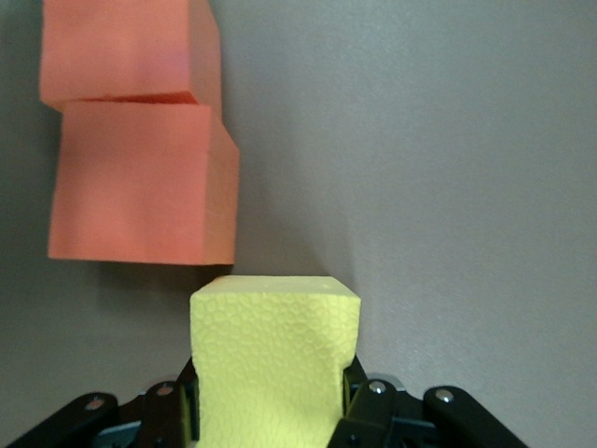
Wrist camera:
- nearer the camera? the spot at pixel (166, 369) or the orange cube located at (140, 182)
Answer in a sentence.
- Of the two, the spot at pixel (166, 369) and the orange cube located at (140, 182), the one nearest the camera is the orange cube located at (140, 182).
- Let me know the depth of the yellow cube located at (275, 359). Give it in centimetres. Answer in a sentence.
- From the lens, the yellow cube located at (275, 359) is about 12.2 centimetres away.
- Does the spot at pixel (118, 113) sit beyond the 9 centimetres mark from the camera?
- Yes
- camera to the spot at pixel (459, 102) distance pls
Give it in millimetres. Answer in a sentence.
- From the viewpoint of this photo, the spot at pixel (459, 102) is 194 millimetres away.
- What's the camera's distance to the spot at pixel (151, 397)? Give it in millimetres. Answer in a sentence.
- The distance from the camera to the spot at pixel (151, 397) is 111 millimetres.
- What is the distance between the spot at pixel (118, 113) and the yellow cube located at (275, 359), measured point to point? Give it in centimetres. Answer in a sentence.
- The distance of the spot at pixel (118, 113) from the yellow cube located at (275, 359) is about 10.9 centimetres.
